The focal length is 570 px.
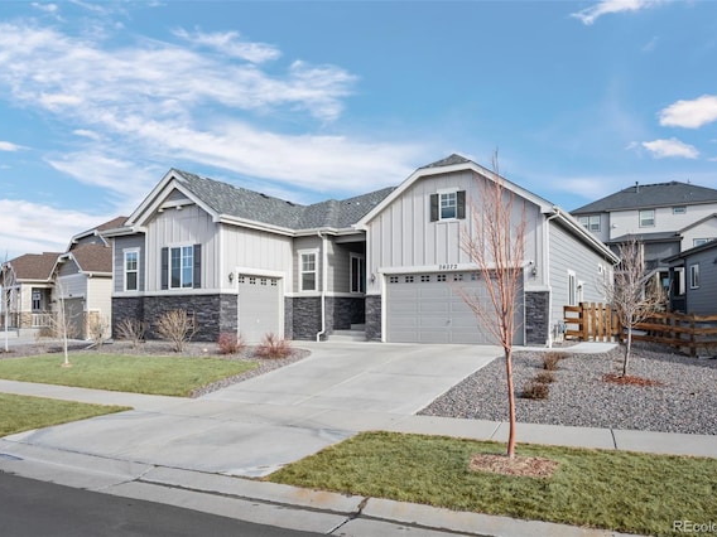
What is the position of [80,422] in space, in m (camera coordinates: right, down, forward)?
(-4.72, 2.62, 9.57)

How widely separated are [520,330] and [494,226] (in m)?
11.9

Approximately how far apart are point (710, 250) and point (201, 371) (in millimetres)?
23731

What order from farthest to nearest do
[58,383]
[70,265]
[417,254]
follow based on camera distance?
[70,265] > [417,254] > [58,383]

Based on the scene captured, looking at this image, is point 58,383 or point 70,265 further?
point 70,265

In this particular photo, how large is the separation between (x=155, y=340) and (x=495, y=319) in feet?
43.6

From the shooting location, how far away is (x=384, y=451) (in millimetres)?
7302

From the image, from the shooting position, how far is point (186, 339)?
21.1 metres

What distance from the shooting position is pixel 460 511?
5.39 metres

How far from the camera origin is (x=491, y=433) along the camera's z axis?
8355 mm

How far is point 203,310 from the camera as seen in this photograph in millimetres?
21019

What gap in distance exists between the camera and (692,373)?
1297cm

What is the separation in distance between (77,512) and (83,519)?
284 mm

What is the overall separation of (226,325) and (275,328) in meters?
2.81

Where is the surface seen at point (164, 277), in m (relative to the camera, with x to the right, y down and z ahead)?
(-7.70, 0.37, 22.48)

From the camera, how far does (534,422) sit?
29.7 feet

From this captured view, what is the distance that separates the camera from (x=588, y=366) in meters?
13.8

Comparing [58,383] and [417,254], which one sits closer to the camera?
[58,383]

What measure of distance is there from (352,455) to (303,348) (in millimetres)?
11686

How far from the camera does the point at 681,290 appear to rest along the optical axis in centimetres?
3832

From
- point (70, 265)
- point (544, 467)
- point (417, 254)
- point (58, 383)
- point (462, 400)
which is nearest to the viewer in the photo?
point (544, 467)

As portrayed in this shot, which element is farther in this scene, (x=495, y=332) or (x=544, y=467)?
(x=495, y=332)

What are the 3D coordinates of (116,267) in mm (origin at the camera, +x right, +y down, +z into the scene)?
(-10633, -30, 24844)
